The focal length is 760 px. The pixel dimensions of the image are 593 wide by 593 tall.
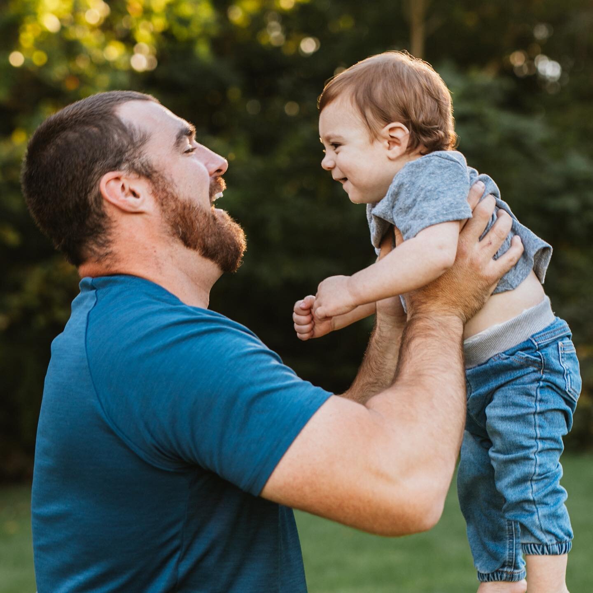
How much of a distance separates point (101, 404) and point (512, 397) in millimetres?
1098

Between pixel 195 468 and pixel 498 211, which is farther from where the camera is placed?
pixel 498 211

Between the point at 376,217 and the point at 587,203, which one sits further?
the point at 587,203

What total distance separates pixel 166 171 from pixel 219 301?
12171 mm

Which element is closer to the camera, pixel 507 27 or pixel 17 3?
pixel 17 3

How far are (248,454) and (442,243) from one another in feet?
2.67

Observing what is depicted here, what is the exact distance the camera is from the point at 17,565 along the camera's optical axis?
24.7 ft

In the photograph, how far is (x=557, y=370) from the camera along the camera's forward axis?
6.82 ft

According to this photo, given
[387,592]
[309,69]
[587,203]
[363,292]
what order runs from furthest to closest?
1. [309,69]
2. [587,203]
3. [387,592]
4. [363,292]

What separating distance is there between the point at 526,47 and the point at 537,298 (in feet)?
49.6

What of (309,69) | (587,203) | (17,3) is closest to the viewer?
(17,3)

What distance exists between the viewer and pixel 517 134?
1208cm

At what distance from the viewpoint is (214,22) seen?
11867 mm

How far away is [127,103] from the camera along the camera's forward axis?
2.06m

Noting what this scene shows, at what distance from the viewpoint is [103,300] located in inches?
70.4

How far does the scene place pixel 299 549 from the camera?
6.19 ft

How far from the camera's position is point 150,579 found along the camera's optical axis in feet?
5.43

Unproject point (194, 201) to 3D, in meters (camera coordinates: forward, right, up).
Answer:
(2.08, -0.28, 0.26)

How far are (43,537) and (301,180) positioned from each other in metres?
11.4

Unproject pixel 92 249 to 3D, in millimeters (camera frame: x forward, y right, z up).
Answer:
(1981, -535, 122)

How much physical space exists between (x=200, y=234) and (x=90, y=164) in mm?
338

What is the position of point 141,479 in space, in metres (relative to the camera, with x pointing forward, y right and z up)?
(1.61, -0.33, -0.39)

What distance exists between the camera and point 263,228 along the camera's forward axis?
1248 cm
